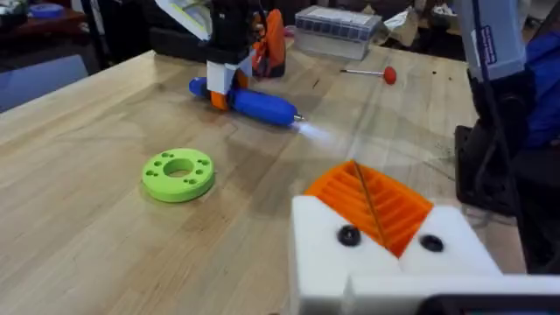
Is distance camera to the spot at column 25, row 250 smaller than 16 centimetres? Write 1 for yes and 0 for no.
0
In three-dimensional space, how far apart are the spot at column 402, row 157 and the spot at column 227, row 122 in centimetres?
28.6 centimetres.
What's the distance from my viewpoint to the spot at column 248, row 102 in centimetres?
53.2 centimetres.
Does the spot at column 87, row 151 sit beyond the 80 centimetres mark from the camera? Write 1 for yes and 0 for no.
0
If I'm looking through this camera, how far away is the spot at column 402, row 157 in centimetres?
48.8 centimetres.
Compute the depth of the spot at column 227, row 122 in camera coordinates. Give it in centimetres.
53.8 centimetres.
